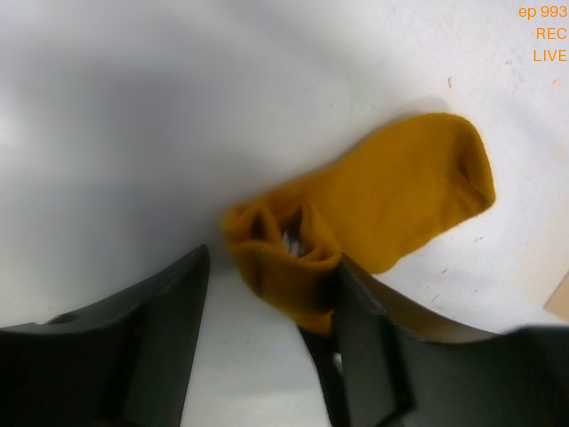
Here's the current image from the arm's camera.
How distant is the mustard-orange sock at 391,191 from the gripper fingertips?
approximately 7.9 centimetres

